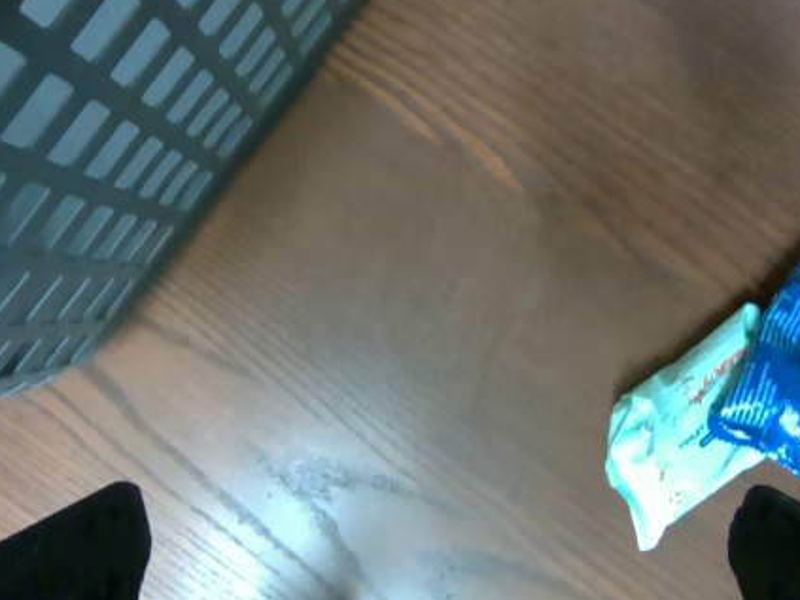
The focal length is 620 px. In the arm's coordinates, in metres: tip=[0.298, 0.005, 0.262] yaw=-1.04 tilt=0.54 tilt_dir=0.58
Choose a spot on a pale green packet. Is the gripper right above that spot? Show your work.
Pale green packet: at (672, 462)
Going straight down, the gripper lands at: (446, 398)
Error right in the picture ≈ 0.120 m
Error up in the picture ≈ -0.030 m
Picture right, in the arm's axes = (cos(yaw), sin(yaw)) = (cos(-1.04), sin(-1.04)) = (0.506, -0.862)
Picture up, in the arm's axes = (-sin(yaw), cos(yaw)) = (0.862, 0.506)
Move = error right × picture right + error up × picture up = 0.120 × (0.506, -0.862) + (-0.030) × (0.862, 0.506) = (0.035, -0.119) m
Target = tip + move = (0.298, 0.005) + (0.035, -0.119) = (0.333, -0.114) m
Distance to move = √(0.035² + (-0.119)²) = 0.124 m
Lined up (within 0.02 m)? 0.124 ≥ 0.02, so no
